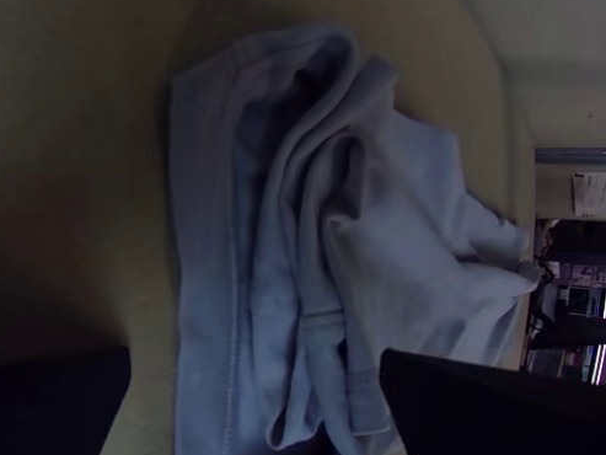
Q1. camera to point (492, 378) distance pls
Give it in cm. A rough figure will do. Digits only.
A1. 7

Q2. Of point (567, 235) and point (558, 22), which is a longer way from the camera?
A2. point (567, 235)

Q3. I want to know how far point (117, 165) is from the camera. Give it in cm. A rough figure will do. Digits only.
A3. 11

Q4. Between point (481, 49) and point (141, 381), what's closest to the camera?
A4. point (141, 381)

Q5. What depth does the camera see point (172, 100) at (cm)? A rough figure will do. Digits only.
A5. 12

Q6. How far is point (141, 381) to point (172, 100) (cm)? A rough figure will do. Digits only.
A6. 8

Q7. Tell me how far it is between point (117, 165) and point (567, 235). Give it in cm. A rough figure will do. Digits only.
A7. 475

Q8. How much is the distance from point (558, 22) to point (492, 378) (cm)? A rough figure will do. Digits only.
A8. 53

